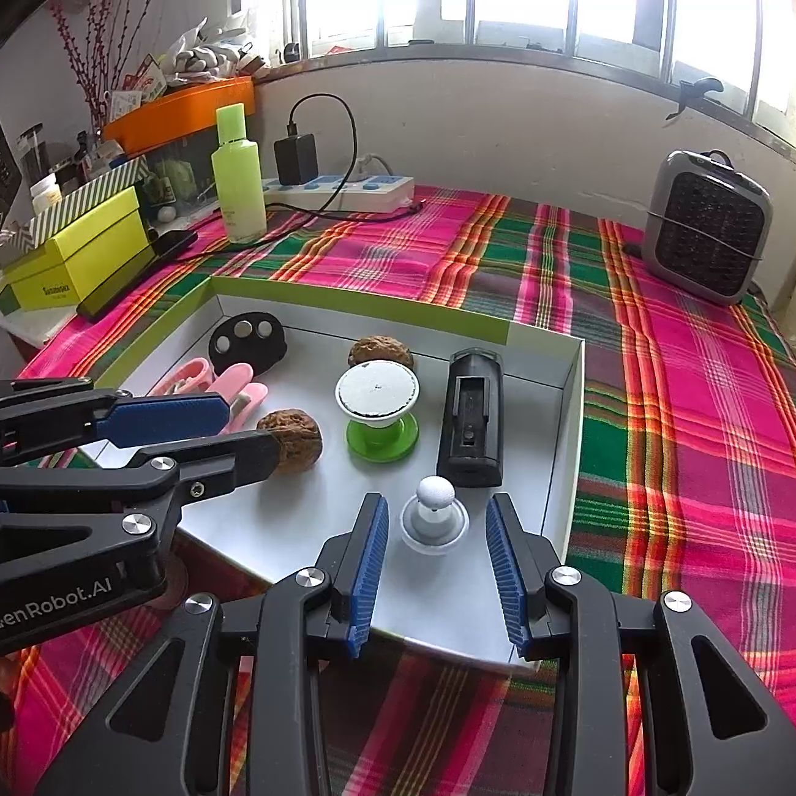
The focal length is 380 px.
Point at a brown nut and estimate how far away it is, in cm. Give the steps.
Pixel: (294, 429)
Opposite edges: (281, 410), (304, 470)
Size in the image = √((304 − 281)² + (470 − 410)²) = 64 px
Actual size ≈ 2.7 cm
Distance = focal length × actual size ÷ size in the image = 380 × 2.7 ÷ 64 = 16.0 cm
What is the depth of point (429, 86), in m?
0.395
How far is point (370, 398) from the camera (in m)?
0.146
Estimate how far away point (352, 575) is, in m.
0.079
